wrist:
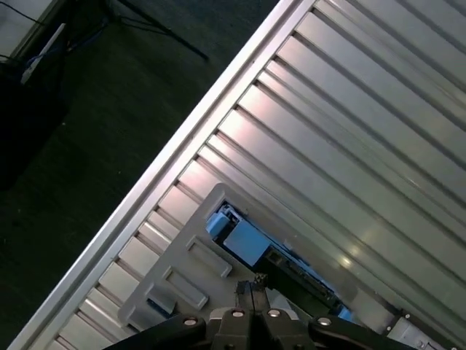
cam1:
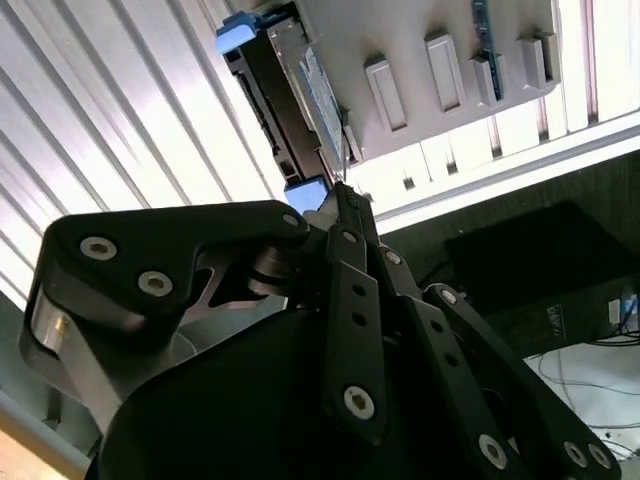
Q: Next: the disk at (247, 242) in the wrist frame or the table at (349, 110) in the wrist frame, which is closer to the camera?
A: the disk
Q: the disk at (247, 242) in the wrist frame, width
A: roughly 26 mm
